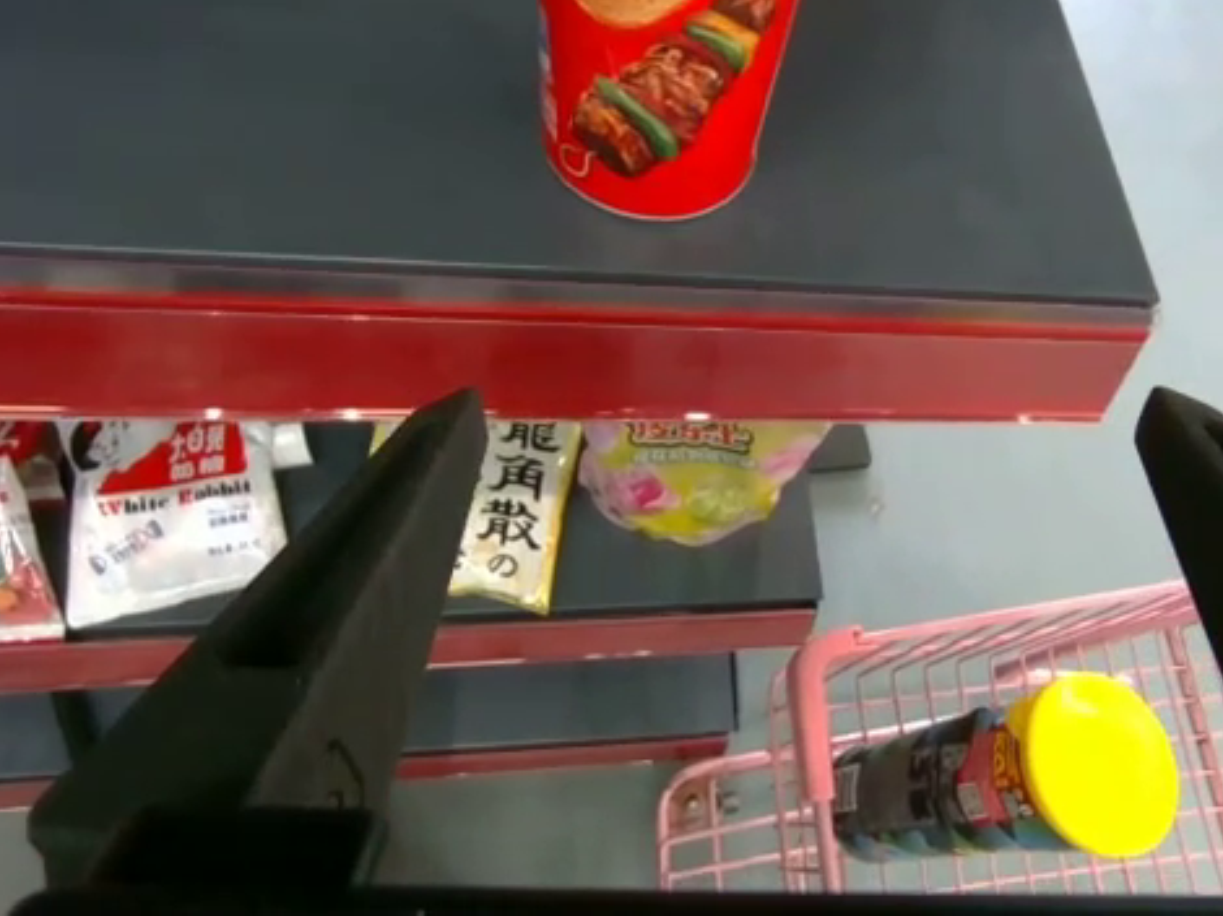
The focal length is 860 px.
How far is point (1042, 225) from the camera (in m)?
0.279
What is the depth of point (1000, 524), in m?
1.297
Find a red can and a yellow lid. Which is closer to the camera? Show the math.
Red can: pixel (659, 45), depth ≈ 19.1 cm
Yellow lid: pixel (1099, 763), depth ≈ 32.8 cm
Comparison: 19.1 < 32.8
Closer: red can
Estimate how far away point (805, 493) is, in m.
0.682
